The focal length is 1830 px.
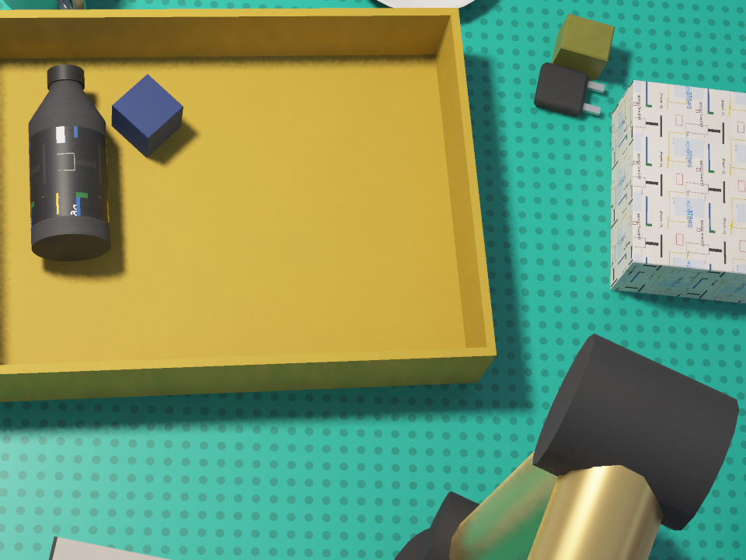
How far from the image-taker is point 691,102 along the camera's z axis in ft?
5.00

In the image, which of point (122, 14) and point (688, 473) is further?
point (122, 14)

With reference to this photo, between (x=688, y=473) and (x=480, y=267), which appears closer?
(x=688, y=473)

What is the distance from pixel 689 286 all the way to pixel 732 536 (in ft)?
0.68

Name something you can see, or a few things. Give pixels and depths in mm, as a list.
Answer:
- block (583,45): 1559 mm
- plug (565,90): 1570 mm

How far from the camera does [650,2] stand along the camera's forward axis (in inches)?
64.15

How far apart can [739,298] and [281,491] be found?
418mm

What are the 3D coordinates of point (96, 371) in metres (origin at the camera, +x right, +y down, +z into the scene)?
(-0.206, 0.068, 1.367)

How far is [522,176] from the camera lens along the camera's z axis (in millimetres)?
1553

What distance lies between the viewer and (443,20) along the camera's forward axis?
1.52 m

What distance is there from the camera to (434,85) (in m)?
1.57

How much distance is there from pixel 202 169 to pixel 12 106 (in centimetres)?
16.3

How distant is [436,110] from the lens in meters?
1.56

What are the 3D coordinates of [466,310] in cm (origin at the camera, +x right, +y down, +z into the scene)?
(7.6, 2.5, 148.4)

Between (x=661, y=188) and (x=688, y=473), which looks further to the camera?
(x=661, y=188)

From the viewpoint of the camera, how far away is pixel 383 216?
1519mm

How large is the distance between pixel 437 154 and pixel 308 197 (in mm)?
119

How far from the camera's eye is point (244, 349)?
1.46 metres
